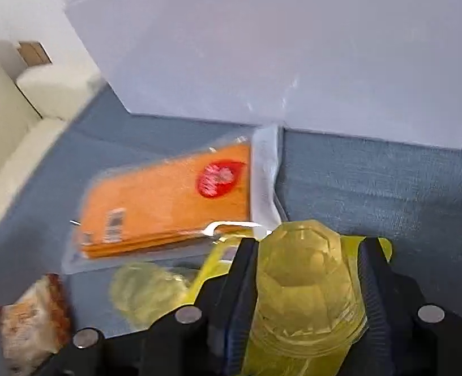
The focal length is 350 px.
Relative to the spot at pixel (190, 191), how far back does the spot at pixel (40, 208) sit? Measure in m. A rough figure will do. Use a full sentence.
The depth gap between the spot at pixel (190, 191) and the farther spot at pixel (40, 208) is 0.09m.
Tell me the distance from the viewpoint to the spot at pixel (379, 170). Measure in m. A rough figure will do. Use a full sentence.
Relative to the camera, the spot at pixel (379, 170) sits at a depth of 0.17m.
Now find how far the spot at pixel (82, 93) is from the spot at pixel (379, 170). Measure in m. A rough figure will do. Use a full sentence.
As the crow flies, the spot at pixel (379, 170) to the spot at pixel (82, 93) is 0.82m.
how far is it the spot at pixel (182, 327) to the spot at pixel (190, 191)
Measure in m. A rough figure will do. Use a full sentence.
A straight line from the spot at pixel (182, 327) to the spot at pixel (190, 191) would be 0.12m long.
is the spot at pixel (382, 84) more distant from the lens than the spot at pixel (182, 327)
Yes
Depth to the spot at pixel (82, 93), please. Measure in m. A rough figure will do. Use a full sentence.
By my estimate, the spot at pixel (82, 93) is 0.81m from the camera.
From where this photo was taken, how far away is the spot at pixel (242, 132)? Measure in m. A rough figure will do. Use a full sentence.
The photo places the spot at pixel (242, 132) at a depth of 0.23m.
